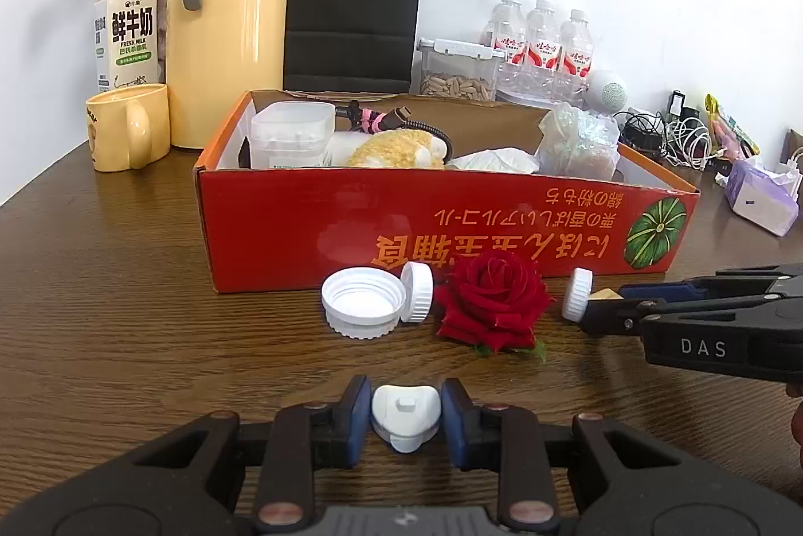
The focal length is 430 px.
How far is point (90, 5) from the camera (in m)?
0.45
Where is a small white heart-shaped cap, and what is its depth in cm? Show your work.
Position in the image: (405, 414)
Endpoints: (405, 453), (406, 386)
Size in pixels = √((406 - 405)² + (453 - 386)²) = 67 px
True size ≈ 2.4 cm
Depth = focal length × true size / size in pixels = 430 × 2.4 / 67 = 15.4 cm
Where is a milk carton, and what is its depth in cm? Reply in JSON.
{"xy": [127, 32], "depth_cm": 37.7}
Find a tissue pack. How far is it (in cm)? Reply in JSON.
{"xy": [763, 198], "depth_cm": 44.4}
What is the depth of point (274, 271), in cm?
21.6
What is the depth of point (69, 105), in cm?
53.7
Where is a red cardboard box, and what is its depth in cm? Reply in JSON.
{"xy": [411, 221], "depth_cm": 21.6}
